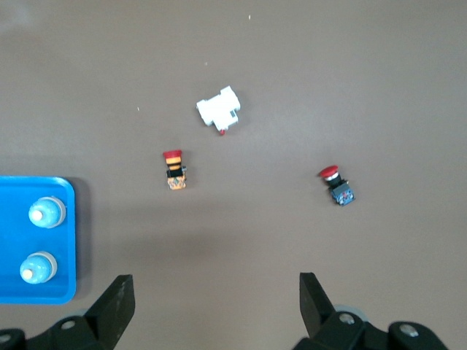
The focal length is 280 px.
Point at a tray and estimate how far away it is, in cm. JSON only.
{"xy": [22, 238], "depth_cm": 60.0}
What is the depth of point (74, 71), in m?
0.576
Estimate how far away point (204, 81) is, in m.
0.572
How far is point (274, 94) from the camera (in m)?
0.571
